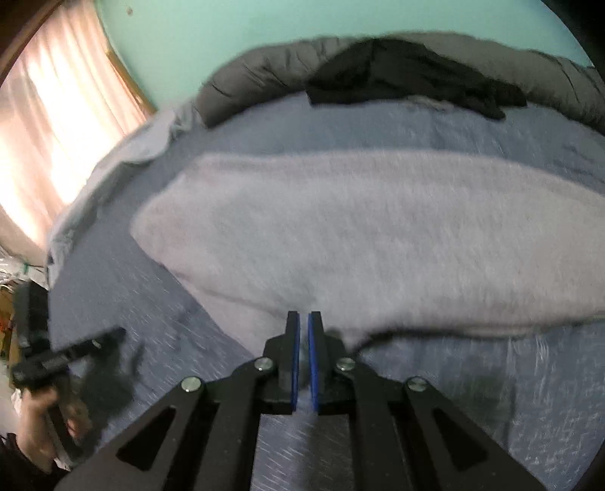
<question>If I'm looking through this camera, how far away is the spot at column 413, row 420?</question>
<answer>5.2 centimetres.</answer>
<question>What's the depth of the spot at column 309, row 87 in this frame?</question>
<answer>46.3 centimetres.</answer>
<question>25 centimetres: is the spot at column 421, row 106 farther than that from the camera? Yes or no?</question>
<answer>Yes.</answer>
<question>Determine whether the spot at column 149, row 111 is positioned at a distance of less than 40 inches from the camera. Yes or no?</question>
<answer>No.</answer>
